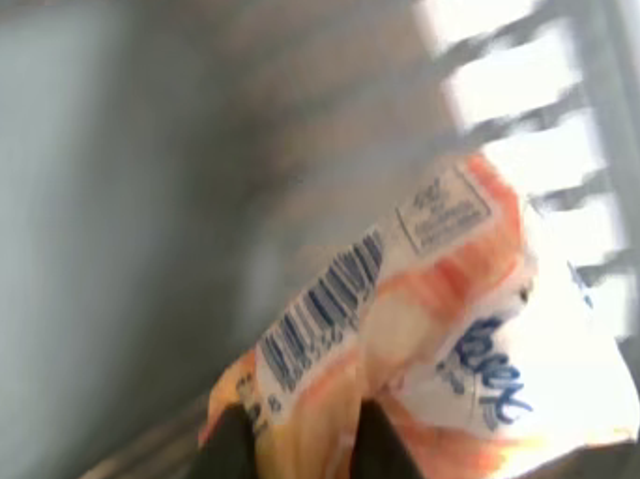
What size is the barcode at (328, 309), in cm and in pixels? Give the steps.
Physical size: about 2.4 cm
Edge pixels: (272, 370), (383, 251)
Size in pixels = sqrt((383 - 272)^2 + (370 - 251)^2) = 163 px
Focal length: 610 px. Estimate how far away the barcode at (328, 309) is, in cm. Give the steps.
Depth = focal length * physical size / size in pixels = 610 * 2.4 / 163 = 9.0 cm
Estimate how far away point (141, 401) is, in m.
0.35
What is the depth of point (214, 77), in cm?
37.3
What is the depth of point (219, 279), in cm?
38.4
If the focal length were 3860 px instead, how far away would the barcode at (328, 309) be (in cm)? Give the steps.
Depth = focal length * physical size / size in pixels = 3860 * 2.4 / 163 = 56.8 cm
